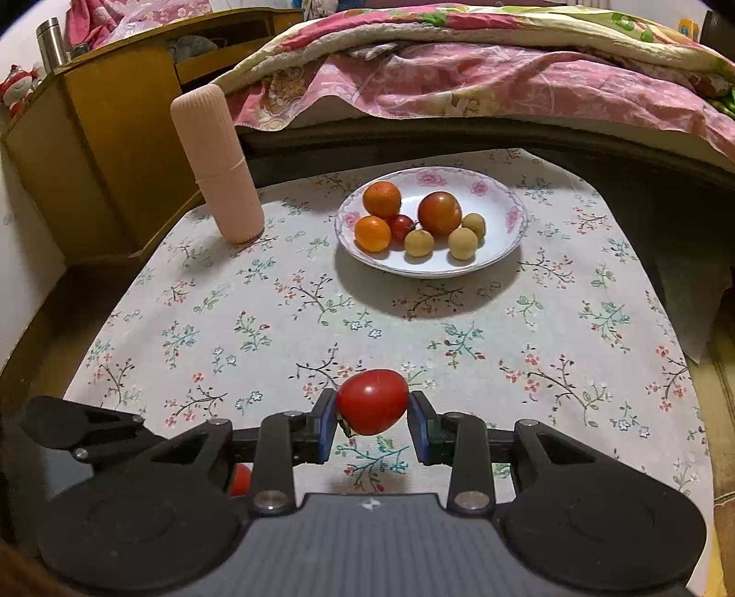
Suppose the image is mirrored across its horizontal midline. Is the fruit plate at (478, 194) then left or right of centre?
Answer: right
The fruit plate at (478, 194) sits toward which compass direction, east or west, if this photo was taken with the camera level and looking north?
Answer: east
